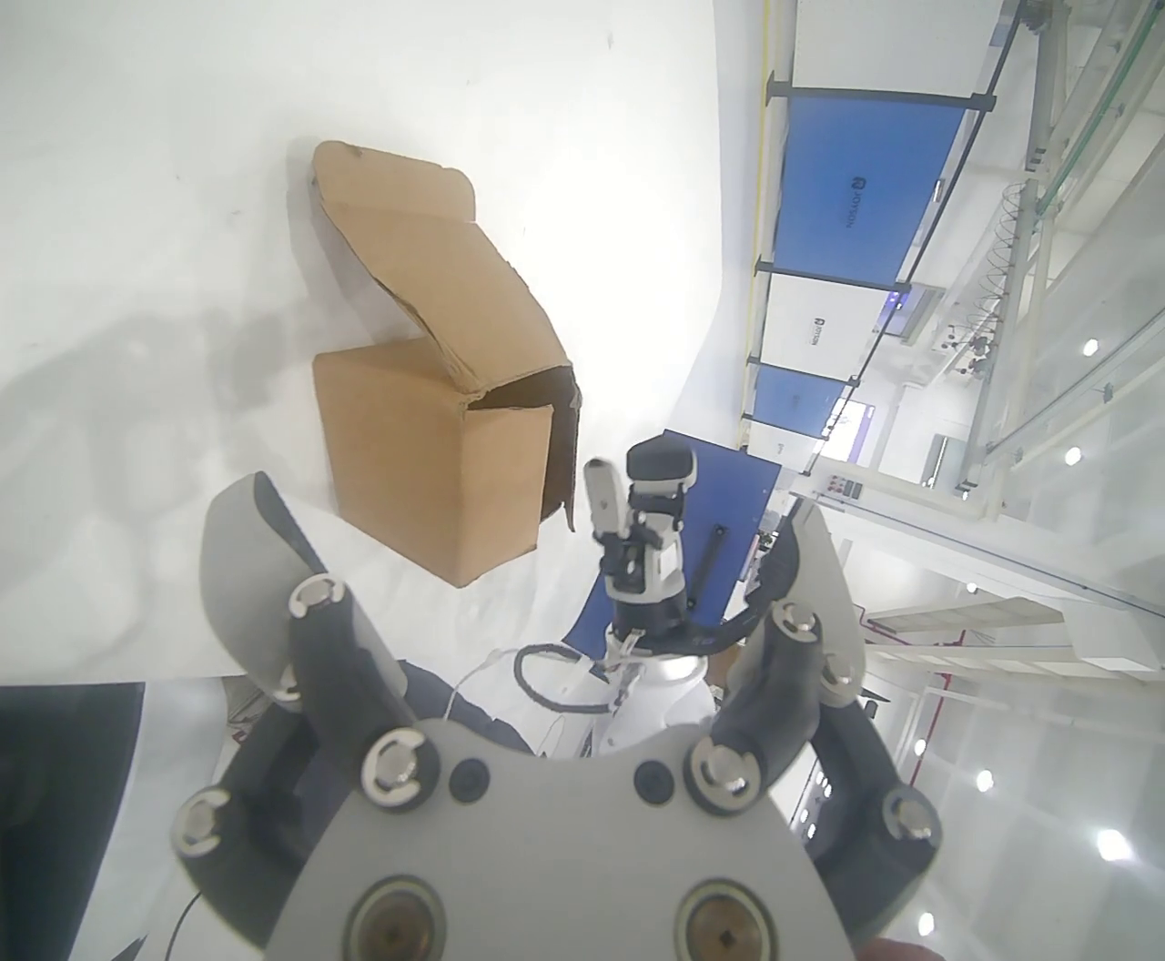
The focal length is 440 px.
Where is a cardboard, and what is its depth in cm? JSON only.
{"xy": [450, 435], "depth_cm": 15.2}
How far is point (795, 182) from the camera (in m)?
2.860
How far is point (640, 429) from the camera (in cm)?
58.7
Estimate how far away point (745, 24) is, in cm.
198.3
